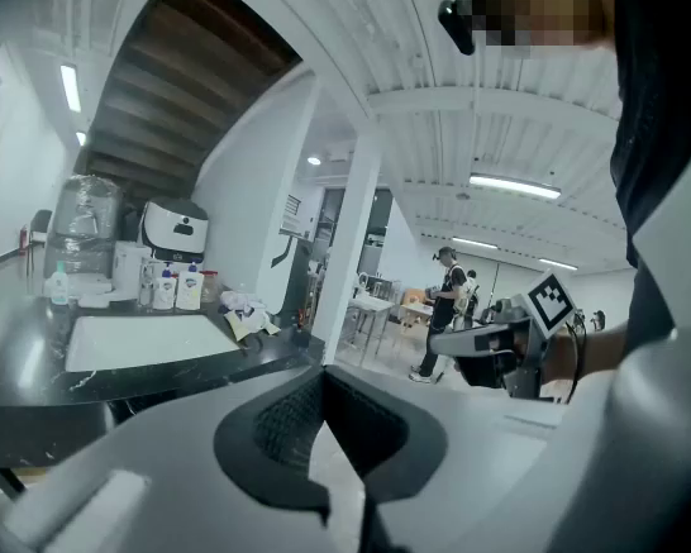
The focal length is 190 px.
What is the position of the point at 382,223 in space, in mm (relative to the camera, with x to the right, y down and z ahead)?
(1011, -1425, 5011)

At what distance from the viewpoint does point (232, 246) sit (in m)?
1.37

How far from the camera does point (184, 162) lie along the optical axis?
1.52 meters

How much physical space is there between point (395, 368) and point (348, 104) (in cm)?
310.9

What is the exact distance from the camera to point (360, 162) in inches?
75.26

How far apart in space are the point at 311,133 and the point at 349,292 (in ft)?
9.67

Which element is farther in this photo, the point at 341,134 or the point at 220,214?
the point at 341,134

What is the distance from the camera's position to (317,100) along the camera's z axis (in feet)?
4.10

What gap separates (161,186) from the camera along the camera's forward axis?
60.66 inches

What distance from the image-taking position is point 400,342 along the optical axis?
342.2 cm

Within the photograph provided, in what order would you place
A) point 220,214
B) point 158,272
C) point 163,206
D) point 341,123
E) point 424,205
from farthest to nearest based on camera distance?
1. point 424,205
2. point 341,123
3. point 220,214
4. point 163,206
5. point 158,272

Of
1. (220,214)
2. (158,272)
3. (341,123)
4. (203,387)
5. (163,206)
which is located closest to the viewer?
(203,387)

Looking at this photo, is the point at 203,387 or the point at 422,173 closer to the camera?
the point at 203,387

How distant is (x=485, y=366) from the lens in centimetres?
21.2

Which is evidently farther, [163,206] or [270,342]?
[163,206]

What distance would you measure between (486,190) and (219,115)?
3.83 metres

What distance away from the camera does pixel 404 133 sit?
201.5cm

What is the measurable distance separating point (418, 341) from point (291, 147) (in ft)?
12.57

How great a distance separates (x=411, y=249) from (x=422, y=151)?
3037 mm

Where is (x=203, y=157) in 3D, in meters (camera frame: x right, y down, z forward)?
(-1.567, -1.352, 1.596)

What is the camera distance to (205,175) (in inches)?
72.27

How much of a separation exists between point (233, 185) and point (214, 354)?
5.395 ft

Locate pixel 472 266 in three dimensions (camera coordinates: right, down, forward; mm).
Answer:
(3725, -293, 5109)
